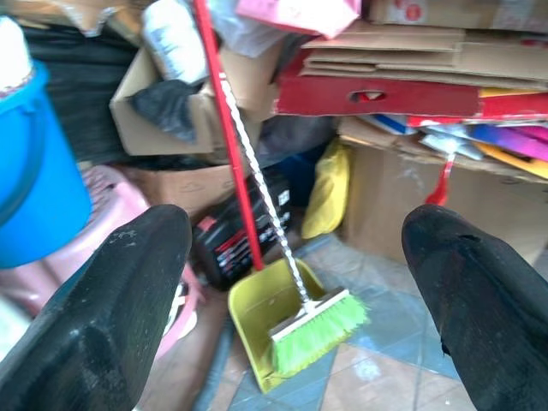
Input: The spot at (x=183, y=84) is how far from the camera? Roughly is fine.
Output: approximately 657 mm
Input: How far do you reckon the spot at (x=382, y=229) is from the spot at (x=183, y=84)? Roughly is fine.
Output: approximately 577 mm
Input: Are the camera and the spot at (x=382, y=229) separated by more than 2000 mm? Write 1 for yes and 0 for no.
Output: 0
Input: If I'm looking through this camera, how far away is the spot at (x=388, y=105)? Roughly is fine.
Output: approximately 478 mm
Input: How far back is the spot at (x=338, y=148) relative to the spot at (x=43, y=19), as seen by the camera? Roughly is fine.
Output: approximately 273 mm
